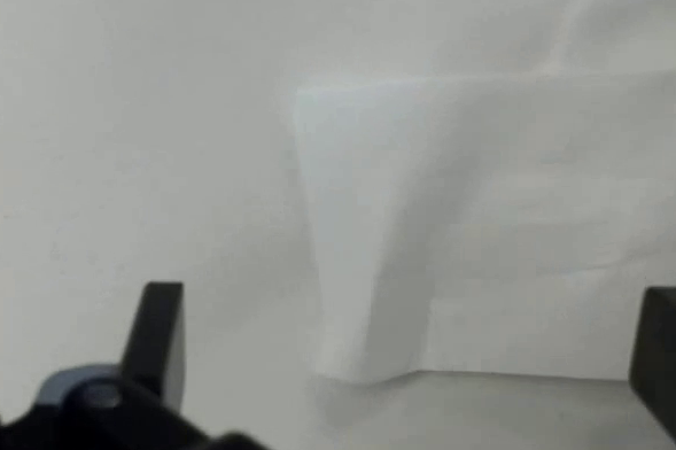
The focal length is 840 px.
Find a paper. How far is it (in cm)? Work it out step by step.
Location: (520, 195)
Edge pixels: (580, 0), (583, 377)
Size in the image = √((583 − 580)² + (377 − 0)²) = 377 px
Actual size ≈ 10.5 cm
Depth = focal length × actual size / size in the image = 840 × 10.5 / 377 = 23.4 cm
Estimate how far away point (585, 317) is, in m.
0.236
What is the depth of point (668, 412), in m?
0.148
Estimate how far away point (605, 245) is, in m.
0.234
